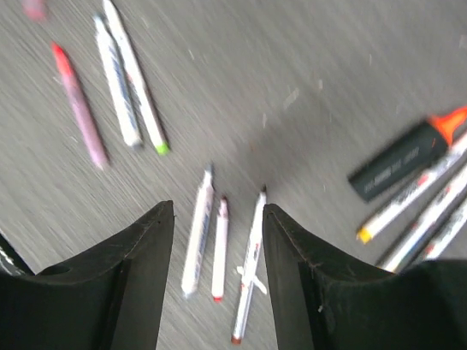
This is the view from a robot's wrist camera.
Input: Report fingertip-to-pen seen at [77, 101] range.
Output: About 17.8 centimeters.
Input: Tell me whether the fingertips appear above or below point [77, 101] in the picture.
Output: Below.
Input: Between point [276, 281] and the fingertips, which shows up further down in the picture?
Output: Point [276, 281].
